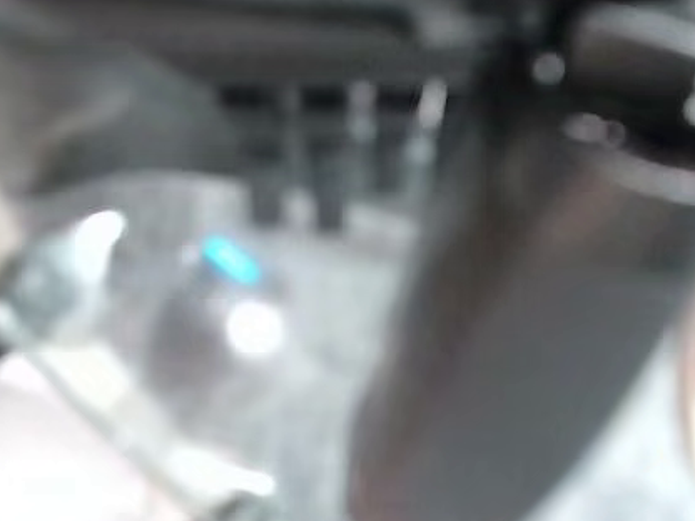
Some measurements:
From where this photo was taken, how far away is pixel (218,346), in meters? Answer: The camera is 0.182 meters from pixel (218,346).
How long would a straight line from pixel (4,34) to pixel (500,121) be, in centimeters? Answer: My estimate is 14.3 centimeters.
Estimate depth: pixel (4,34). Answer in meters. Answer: The camera is 0.136 meters from pixel (4,34).
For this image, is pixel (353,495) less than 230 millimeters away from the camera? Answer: Yes.
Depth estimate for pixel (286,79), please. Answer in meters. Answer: Depth: 0.068 meters.
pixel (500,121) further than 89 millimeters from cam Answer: No.
